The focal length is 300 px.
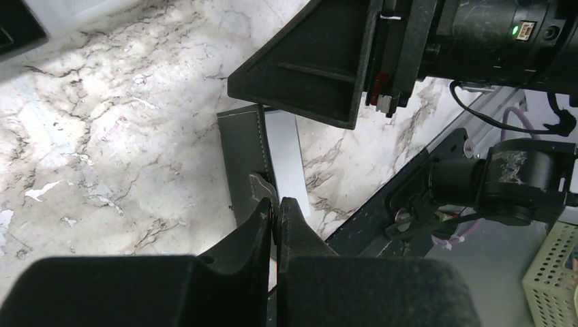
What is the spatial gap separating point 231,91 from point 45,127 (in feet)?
0.409

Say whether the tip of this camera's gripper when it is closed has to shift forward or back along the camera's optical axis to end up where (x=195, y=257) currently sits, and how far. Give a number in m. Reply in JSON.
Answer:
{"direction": "back", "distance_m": 0.114}

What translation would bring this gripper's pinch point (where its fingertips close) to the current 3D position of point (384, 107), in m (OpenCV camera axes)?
(0.055, -0.049, 0.003)

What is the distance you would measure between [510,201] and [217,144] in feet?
0.974

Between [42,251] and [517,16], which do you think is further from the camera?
[42,251]

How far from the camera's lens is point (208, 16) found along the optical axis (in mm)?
242

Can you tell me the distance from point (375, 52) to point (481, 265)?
49.6 cm

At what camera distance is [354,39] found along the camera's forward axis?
141 millimetres

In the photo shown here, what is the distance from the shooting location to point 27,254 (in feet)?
0.608

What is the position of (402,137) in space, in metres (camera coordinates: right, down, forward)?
(0.142, -0.039, 0.380)

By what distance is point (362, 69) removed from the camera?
13.6 centimetres

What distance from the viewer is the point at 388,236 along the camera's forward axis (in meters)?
0.366

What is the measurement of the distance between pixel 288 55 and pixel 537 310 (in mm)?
755

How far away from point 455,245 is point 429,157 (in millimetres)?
152

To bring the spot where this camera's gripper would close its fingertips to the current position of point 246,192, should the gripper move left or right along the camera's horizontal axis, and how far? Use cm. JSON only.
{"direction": "left", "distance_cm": 2.5}

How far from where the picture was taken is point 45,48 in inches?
7.35

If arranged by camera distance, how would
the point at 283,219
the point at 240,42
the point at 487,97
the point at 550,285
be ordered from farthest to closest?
the point at 550,285, the point at 487,97, the point at 240,42, the point at 283,219

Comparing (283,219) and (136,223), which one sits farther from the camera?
(136,223)

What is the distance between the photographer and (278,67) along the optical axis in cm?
16.0

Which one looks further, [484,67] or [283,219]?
[484,67]

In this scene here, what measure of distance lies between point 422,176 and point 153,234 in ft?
1.077

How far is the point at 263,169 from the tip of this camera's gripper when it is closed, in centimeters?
3.4

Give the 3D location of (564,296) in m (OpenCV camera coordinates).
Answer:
(0.494, 0.233, 0.532)

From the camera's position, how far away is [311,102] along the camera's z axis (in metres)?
0.161

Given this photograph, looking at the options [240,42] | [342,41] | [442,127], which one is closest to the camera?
[342,41]

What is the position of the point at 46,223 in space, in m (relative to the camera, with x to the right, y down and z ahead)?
(-0.160, 0.037, 0.190)

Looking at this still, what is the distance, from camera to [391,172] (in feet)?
1.214
